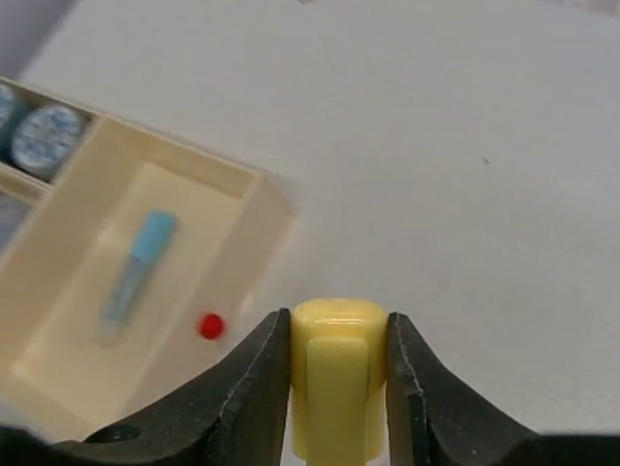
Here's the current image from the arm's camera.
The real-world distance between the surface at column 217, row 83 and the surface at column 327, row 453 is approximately 49.4 centimeters.
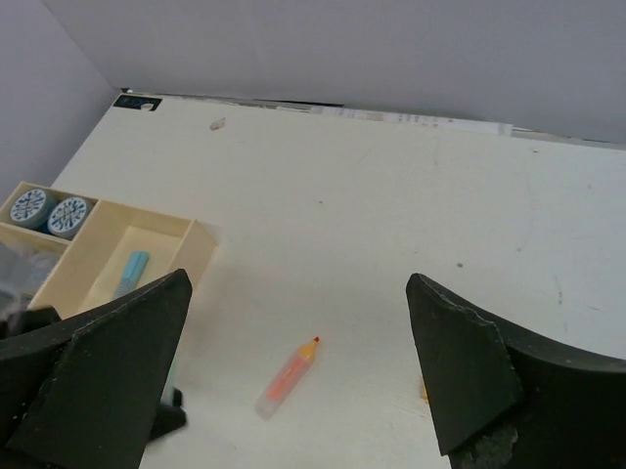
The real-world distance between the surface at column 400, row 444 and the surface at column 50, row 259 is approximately 51.6 centimeters.
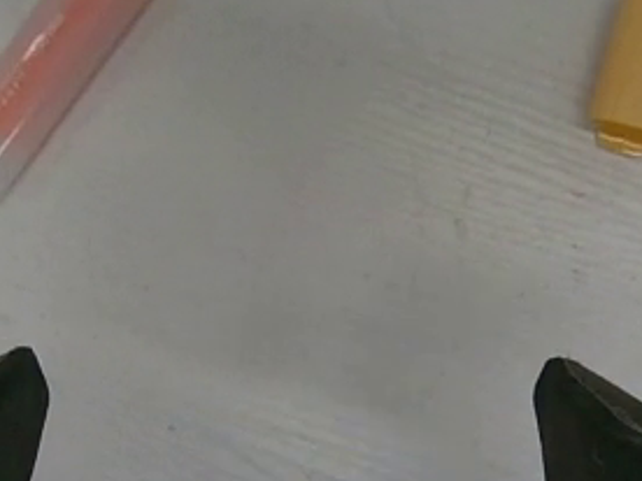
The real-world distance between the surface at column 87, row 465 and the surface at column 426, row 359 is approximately 10.5 centimeters.
